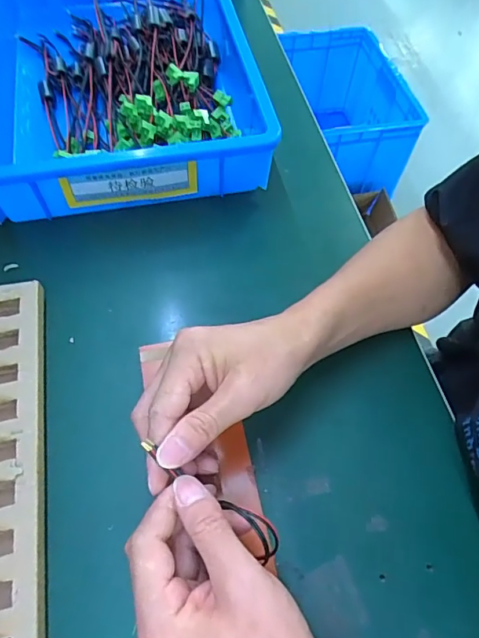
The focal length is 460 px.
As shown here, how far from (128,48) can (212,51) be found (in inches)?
4.15

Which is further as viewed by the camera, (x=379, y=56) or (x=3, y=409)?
(x=379, y=56)

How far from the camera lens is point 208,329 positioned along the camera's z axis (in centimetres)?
29.5

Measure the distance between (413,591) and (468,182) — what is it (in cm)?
30.1

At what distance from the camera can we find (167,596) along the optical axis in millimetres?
231

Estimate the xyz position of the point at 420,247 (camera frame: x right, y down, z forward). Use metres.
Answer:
(0.149, -0.059, 0.385)

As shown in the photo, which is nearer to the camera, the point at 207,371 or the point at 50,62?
the point at 207,371

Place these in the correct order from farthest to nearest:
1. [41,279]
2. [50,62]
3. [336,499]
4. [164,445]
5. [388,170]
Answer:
[388,170] > [50,62] > [41,279] > [336,499] > [164,445]

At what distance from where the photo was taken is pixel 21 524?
306 millimetres

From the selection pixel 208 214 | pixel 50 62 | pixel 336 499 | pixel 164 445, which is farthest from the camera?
pixel 50 62

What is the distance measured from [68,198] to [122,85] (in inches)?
7.70

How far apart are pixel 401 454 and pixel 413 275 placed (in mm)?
143

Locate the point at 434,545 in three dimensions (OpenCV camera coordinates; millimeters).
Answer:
(141, 164, 330)

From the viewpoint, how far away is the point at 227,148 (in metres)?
0.43

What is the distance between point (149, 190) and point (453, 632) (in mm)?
443

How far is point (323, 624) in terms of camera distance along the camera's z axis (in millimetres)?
306

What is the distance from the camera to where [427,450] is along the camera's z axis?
36.7 cm

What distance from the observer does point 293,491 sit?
346mm

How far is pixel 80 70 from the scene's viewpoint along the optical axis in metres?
0.58

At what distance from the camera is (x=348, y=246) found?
0.46 metres

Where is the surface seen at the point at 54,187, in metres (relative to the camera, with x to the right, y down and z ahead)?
(-0.177, -0.125, 0.442)

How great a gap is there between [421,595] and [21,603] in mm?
265

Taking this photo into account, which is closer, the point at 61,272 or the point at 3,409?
the point at 3,409
